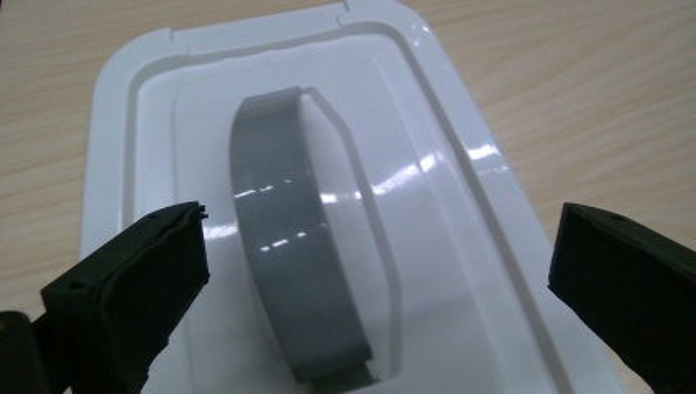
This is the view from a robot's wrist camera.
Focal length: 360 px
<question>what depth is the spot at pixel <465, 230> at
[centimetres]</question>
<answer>I'd say 14 cm.</answer>
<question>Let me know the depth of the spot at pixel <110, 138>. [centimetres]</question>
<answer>Roughly 16 cm.</answer>
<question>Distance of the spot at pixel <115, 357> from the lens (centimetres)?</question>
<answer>That's 6 cm.</answer>
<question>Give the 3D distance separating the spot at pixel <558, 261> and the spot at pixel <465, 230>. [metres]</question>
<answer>I get 0.06 m.</answer>
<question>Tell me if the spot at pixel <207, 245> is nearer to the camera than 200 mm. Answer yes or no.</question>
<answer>Yes.</answer>
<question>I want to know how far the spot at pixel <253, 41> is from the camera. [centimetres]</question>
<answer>Estimated at 18 cm.</answer>
